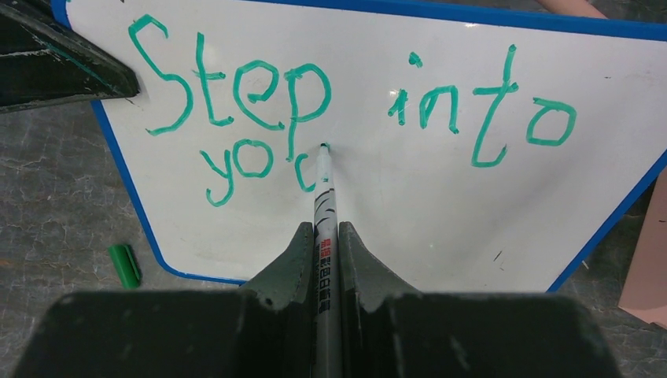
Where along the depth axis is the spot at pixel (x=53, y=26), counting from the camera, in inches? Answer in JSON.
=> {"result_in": 5.9}
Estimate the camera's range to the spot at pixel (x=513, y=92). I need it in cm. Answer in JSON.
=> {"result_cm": 15.2}
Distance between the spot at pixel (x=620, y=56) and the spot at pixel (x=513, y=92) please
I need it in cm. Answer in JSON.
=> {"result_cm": 4.1}
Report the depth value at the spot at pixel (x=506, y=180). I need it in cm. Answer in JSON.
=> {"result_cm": 18.3}
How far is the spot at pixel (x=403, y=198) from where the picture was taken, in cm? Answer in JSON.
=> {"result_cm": 19.8}
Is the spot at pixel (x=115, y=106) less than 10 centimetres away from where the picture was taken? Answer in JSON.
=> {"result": false}
